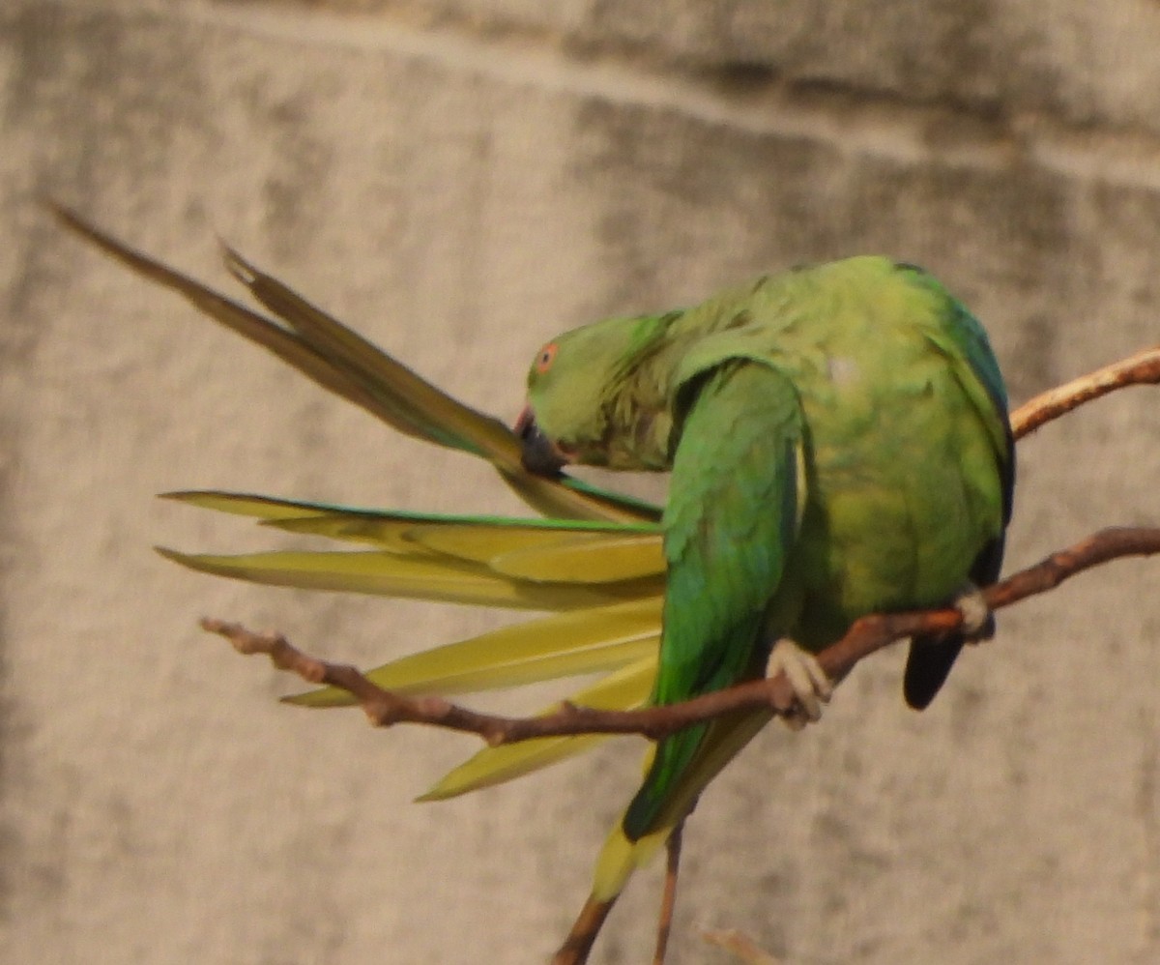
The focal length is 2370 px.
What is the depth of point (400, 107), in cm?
104.7
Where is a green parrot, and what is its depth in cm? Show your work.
Location: (744, 528)
Edges: (167, 556), (1009, 480)
Apparent span = sqrt((1009 - 167)**2 + (556 - 480)**2) = 845 px
Real span ~ 25.5 cm
Depth = focal length * real span / apparent span = 2370 * 25.5 / 845 = 71.5 cm
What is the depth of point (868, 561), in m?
0.725
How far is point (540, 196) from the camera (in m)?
1.045
